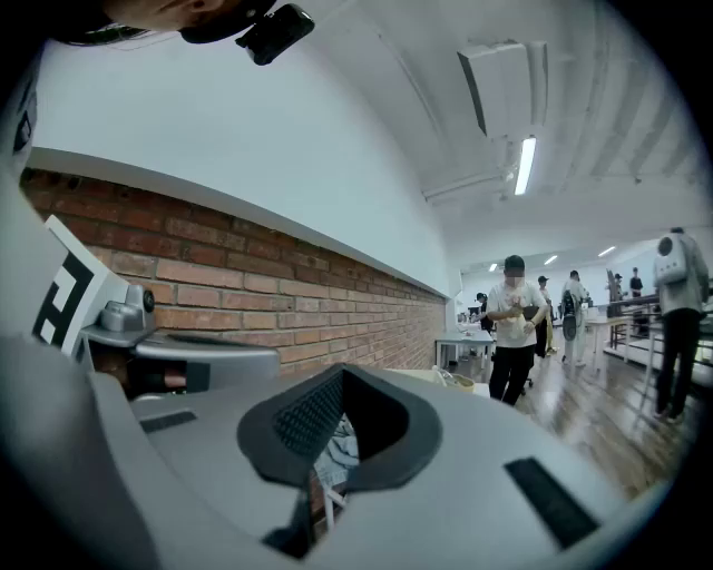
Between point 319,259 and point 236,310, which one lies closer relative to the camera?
point 236,310

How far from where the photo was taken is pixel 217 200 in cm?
32.2

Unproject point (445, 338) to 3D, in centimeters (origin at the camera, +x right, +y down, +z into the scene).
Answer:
(132.4, 78.5, 216.3)

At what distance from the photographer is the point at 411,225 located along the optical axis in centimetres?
136.0

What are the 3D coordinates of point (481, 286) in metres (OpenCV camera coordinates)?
(3.404, 0.065, 3.784)

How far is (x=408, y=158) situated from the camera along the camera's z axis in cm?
186.2

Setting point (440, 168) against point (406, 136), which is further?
point (440, 168)

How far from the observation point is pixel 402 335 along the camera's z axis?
4.190ft

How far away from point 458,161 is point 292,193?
103.71 inches

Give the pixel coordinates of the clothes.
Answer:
[335,444]

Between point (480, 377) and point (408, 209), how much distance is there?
2.795 m

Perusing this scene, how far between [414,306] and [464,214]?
276.1 cm

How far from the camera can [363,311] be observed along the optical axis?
0.893 metres

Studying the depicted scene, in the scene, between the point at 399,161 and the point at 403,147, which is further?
the point at 403,147

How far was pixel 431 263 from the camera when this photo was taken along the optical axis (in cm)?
179.4

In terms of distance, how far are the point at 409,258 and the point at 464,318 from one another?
3484 millimetres

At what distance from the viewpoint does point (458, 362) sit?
2.937 meters

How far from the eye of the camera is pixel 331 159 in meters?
0.609
